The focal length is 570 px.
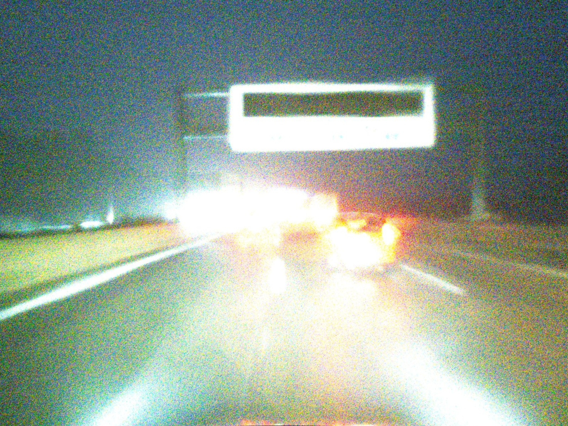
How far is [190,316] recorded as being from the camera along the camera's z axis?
27.4ft

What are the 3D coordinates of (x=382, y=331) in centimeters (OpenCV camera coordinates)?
(125, 143, 730)

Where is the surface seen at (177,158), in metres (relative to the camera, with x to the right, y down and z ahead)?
(-6.81, -3.35, 36.66)

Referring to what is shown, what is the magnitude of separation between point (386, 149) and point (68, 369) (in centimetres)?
3264

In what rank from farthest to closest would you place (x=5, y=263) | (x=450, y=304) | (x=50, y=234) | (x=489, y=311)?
(x=50, y=234), (x=5, y=263), (x=450, y=304), (x=489, y=311)

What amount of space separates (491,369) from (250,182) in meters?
31.4

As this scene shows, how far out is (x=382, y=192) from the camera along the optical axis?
121 ft

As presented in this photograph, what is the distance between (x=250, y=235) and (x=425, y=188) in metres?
11.5

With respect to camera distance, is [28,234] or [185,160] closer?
[28,234]

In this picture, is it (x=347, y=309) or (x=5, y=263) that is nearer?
(x=347, y=309)

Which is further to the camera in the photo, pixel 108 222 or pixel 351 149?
pixel 351 149

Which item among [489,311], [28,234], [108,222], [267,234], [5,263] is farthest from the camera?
[267,234]

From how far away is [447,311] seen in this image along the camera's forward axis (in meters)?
9.13

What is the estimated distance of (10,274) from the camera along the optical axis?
10803 mm

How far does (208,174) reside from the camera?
3639cm

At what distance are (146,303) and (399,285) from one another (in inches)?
227

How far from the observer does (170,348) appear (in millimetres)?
6329

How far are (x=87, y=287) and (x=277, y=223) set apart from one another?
23717 mm

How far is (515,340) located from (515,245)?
21.1 m

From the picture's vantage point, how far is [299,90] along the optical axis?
3647 cm

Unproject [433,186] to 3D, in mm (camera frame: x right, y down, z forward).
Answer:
(9525, -1594, 36659)

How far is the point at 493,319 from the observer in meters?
8.23

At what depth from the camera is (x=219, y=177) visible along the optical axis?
36422 millimetres
